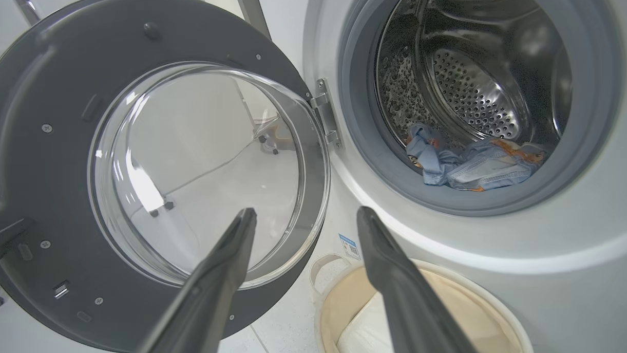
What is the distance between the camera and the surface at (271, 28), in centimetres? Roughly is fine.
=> Somewhere near 48 centimetres.
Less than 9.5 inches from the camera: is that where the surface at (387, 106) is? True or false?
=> false
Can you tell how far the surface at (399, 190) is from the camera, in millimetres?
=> It's 462 millimetres away.
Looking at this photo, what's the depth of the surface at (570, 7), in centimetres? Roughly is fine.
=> Estimated at 19 centimetres.
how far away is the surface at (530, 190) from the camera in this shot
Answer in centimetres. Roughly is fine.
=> Around 29 centimetres.
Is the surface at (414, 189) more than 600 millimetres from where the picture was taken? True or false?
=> false
